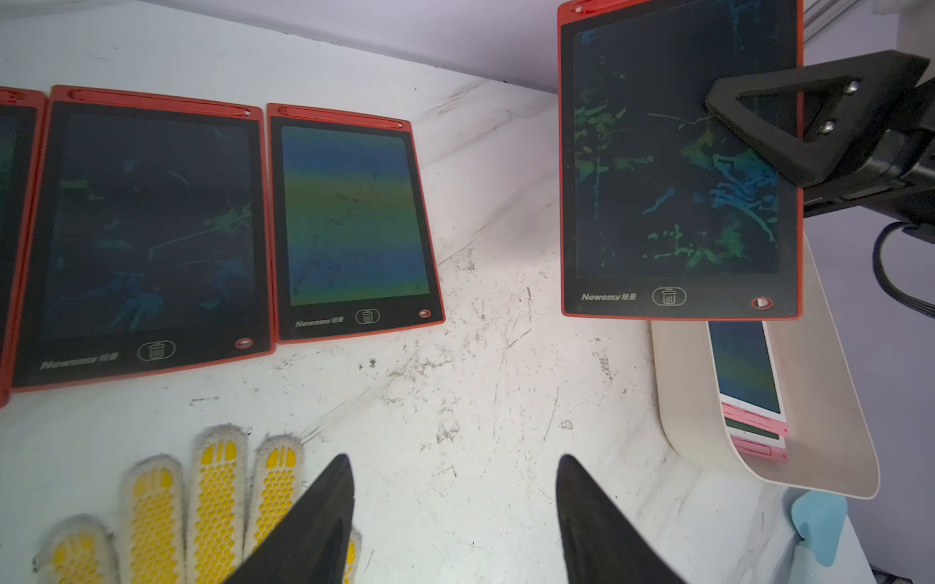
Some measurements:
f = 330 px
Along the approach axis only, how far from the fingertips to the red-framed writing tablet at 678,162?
Around 17.9 centimeters.
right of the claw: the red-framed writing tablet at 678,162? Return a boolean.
True
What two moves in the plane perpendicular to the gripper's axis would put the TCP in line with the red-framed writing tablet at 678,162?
Right 15.2 centimeters, then up 5.8 centimeters.
